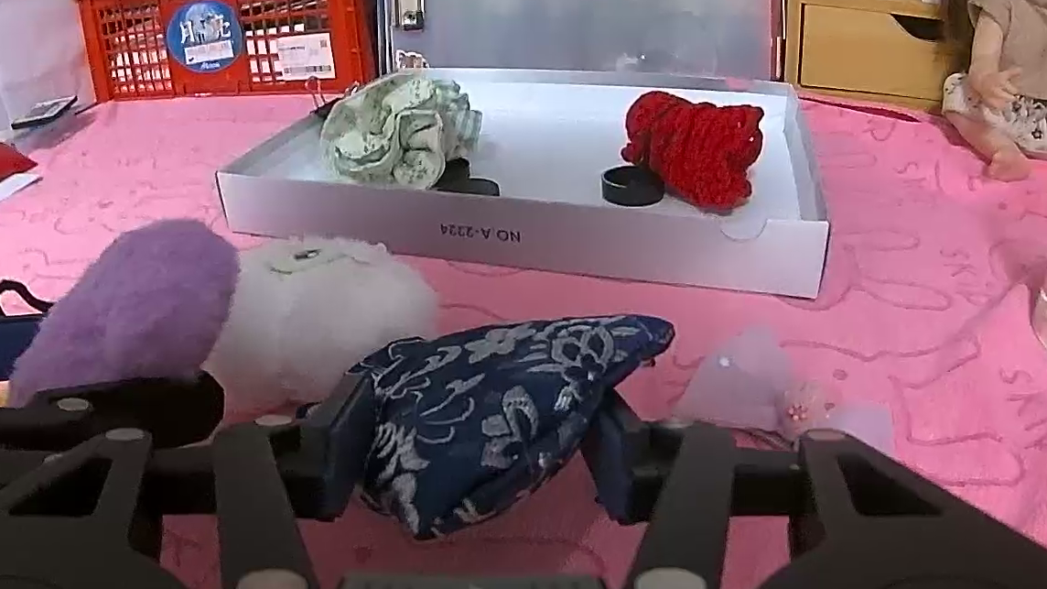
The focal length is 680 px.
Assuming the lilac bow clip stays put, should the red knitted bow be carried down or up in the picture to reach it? down
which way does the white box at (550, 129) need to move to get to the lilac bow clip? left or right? right
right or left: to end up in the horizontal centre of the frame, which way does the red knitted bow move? left
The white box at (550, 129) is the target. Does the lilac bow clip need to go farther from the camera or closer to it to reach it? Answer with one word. farther
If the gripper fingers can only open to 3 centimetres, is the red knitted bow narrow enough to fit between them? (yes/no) no
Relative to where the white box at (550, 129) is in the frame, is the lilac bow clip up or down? down
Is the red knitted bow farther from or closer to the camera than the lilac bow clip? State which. farther
